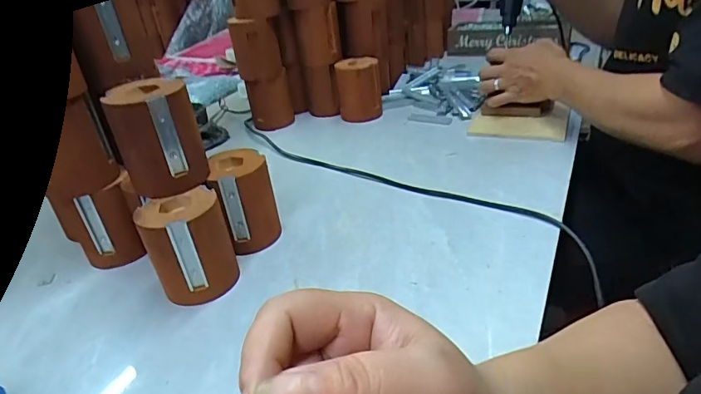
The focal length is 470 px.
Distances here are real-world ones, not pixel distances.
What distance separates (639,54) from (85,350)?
2.450 ft

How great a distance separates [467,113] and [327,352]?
0.72 metres

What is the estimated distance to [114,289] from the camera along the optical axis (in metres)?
0.52

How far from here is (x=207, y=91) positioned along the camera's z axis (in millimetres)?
1071

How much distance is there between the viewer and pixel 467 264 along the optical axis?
1.598ft

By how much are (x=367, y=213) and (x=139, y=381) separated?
308 mm

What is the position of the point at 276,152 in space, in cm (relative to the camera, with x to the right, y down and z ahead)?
(-12.2, -7.4, 77.6)

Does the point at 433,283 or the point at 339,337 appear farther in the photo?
the point at 433,283

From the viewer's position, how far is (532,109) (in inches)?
30.15

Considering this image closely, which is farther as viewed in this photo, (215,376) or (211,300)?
(211,300)

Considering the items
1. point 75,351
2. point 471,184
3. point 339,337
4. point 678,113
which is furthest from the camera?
point 471,184

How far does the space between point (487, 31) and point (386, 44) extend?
0.35m

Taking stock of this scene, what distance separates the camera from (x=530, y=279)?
17.99 inches

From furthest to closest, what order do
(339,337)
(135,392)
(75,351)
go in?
(75,351) → (135,392) → (339,337)

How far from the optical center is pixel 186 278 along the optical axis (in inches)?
18.24

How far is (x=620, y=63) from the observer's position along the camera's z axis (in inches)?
25.46

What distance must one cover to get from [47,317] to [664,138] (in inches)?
27.50

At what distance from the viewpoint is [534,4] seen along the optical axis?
1415 millimetres

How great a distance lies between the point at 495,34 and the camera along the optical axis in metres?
1.15

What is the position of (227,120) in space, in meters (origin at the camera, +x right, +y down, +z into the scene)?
(-0.242, -0.151, 0.918)

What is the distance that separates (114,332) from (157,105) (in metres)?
0.22

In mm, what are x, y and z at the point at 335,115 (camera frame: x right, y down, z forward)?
(-29, -153, 885)

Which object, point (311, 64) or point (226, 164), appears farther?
point (311, 64)
